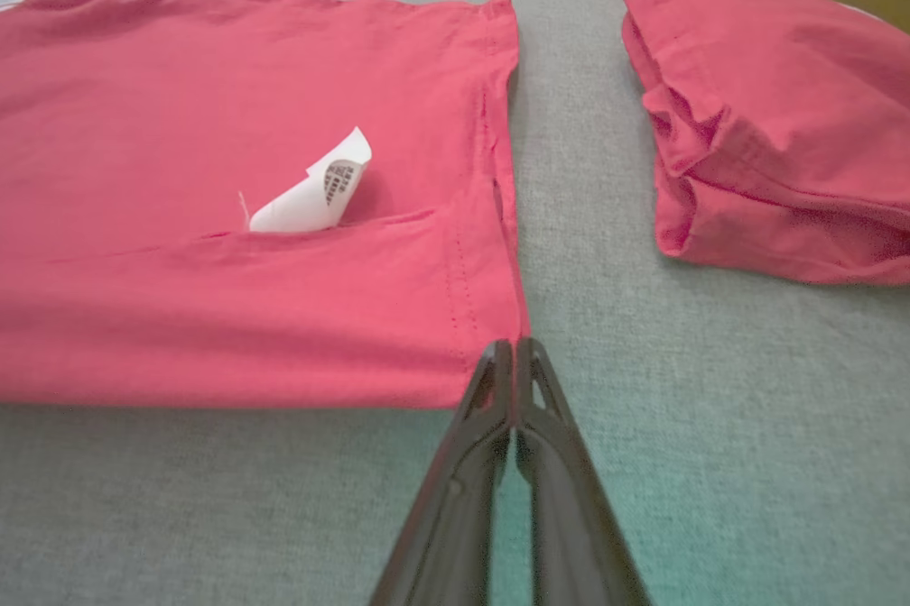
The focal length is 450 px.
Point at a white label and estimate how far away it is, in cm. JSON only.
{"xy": [313, 191], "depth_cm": 14.5}
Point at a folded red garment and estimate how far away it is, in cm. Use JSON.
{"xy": [832, 137], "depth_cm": 14.9}
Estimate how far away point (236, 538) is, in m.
0.118
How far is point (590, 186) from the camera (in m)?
0.181
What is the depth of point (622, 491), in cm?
12.5
